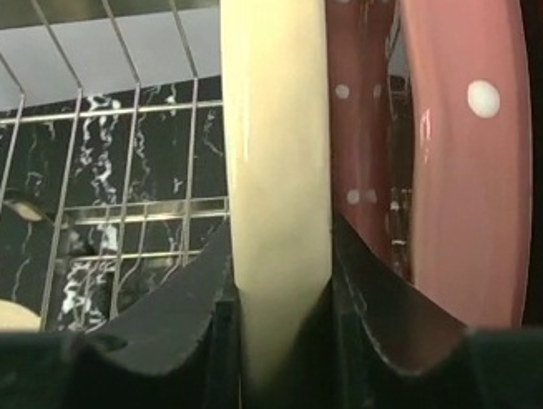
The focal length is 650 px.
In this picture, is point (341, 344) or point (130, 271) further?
point (130, 271)

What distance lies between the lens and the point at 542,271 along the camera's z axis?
0.394ft

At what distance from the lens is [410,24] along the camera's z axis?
0.112 m

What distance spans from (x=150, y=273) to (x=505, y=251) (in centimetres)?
55.0

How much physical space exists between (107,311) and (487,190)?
22.08 inches

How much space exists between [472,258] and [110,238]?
0.582 metres

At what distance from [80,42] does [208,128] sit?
16.0 cm

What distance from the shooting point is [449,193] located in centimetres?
11.3

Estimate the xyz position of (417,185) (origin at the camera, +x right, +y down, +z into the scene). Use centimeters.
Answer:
(2.6, -0.3, 11.4)

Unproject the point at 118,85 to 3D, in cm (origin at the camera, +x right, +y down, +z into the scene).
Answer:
(-17.3, -13.6, 73.6)

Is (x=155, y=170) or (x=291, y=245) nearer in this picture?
(x=291, y=245)

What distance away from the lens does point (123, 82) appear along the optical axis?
0.733m

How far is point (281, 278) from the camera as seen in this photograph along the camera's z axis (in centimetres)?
9.9

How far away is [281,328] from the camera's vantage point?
10.1cm

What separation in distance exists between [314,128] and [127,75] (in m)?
0.661

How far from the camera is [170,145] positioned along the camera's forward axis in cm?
70.1

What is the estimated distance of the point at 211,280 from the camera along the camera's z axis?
0.331ft

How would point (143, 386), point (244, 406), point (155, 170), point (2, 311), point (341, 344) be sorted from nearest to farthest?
point (143, 386)
point (341, 344)
point (244, 406)
point (2, 311)
point (155, 170)

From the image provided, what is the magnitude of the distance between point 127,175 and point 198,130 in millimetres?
128

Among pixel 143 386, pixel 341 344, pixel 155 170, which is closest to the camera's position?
pixel 143 386

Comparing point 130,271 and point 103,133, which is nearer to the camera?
point 130,271

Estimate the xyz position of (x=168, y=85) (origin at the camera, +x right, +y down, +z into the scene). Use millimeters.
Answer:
(-117, -136, 737)

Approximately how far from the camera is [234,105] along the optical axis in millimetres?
94
